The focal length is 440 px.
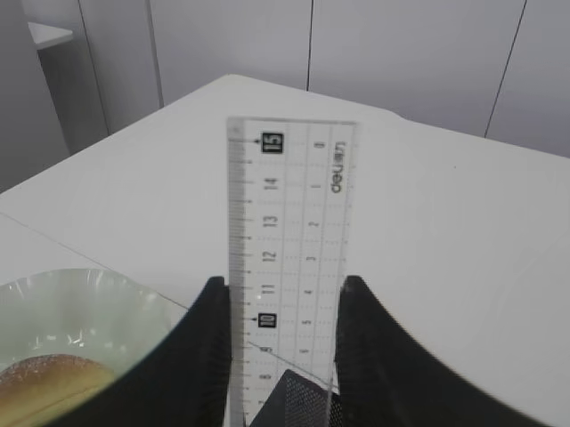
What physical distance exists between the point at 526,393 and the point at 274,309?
0.385 meters

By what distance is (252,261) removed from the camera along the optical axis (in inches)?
4.39

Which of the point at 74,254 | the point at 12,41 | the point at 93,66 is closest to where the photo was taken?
the point at 74,254

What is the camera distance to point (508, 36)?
799mm

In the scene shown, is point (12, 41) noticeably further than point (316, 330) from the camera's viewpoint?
Yes

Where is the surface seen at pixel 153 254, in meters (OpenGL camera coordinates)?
(-0.165, -0.072, -0.541)

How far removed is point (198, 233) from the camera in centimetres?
57.5

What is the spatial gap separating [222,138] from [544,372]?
0.589 m

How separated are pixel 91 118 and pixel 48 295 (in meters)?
1.348

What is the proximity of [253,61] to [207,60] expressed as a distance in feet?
0.459

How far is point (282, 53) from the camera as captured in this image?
102.0 centimetres

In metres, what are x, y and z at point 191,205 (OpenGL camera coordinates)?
(-0.137, -0.012, -0.626)

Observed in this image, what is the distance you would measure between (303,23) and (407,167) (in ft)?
1.442

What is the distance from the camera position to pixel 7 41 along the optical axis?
1133mm

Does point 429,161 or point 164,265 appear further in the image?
point 429,161

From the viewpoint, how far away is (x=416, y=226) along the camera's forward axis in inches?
23.38

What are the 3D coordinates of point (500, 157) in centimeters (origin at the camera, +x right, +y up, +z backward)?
(36.1, 6.6, -74.6)

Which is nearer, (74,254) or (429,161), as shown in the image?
(74,254)

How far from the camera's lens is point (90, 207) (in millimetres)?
620

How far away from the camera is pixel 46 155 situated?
1.327 metres

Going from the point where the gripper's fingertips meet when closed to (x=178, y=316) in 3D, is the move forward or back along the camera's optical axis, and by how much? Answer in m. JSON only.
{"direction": "forward", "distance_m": 0.345}

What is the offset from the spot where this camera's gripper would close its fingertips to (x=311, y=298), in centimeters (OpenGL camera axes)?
(0.8, -0.2, 0.4)

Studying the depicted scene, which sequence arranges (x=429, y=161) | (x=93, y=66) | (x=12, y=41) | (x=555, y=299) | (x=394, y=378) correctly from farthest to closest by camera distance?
1. (x=93, y=66)
2. (x=12, y=41)
3. (x=429, y=161)
4. (x=555, y=299)
5. (x=394, y=378)

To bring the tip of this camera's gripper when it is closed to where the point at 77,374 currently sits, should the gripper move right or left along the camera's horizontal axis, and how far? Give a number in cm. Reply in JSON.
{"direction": "left", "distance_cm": 16.4}

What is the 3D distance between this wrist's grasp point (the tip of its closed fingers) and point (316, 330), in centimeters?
1.5

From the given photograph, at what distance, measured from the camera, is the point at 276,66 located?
1.044 metres

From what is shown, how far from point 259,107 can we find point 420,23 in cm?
35.5
